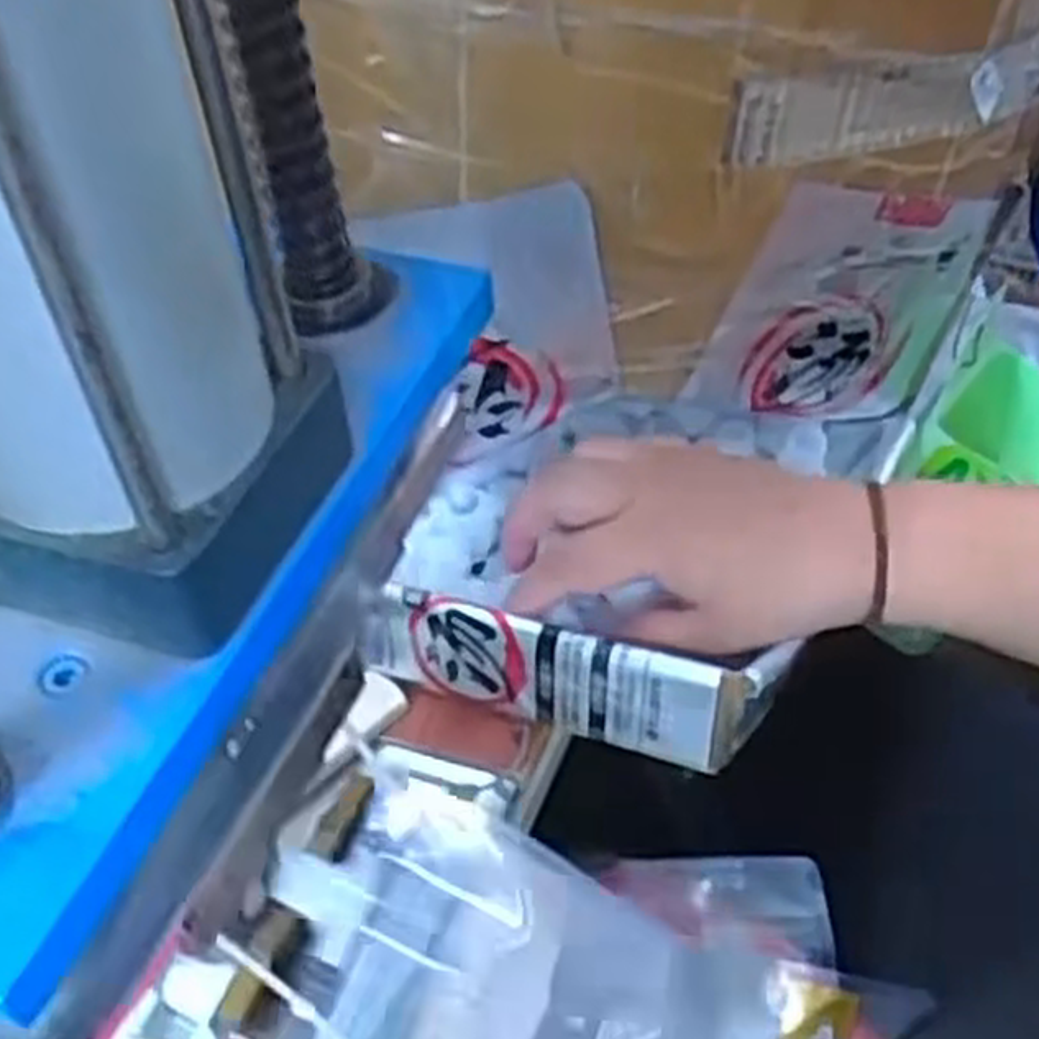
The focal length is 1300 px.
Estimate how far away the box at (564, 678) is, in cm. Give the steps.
Edges: (366, 623), (751, 732)
Physical span ~ 16.4 cm
Apparent span = sqrt((751 - 366)**2 + (732 - 623)**2) = 400 px
Depth = focal length * physical span / apparent span = 1300 * 16.4 / 400 = 53.3 cm
